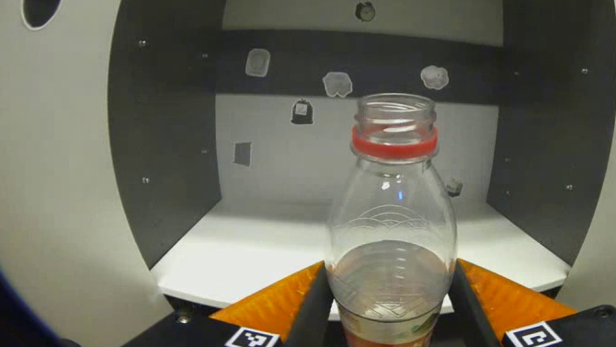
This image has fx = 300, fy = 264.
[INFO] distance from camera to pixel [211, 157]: 0.482 m.
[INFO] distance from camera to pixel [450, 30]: 0.379 m.
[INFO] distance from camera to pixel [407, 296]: 0.105 m.
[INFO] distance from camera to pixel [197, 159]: 0.430 m.
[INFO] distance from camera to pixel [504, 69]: 0.380 m.
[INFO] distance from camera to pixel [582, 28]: 0.179 m.
